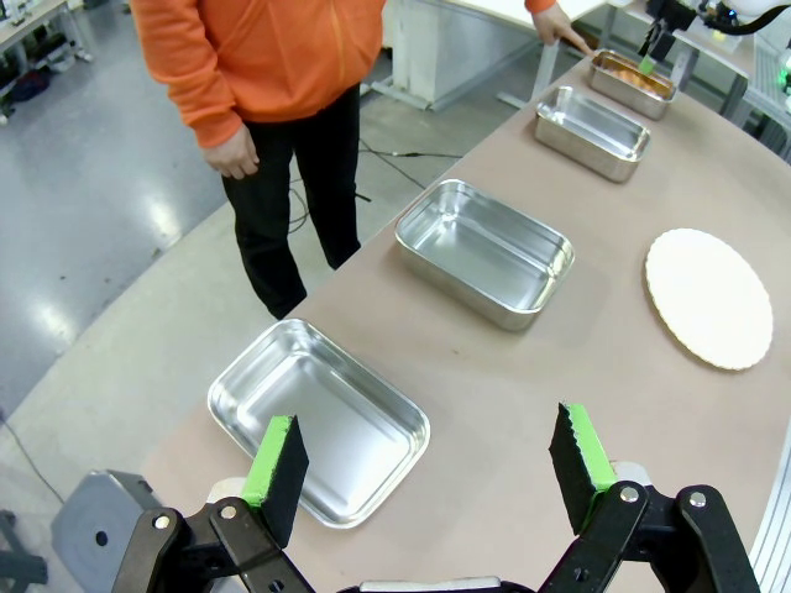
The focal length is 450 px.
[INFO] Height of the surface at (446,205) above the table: 2.6 cm.
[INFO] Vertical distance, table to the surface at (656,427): 0.0 cm.
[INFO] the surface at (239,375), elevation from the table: 4.1 cm.
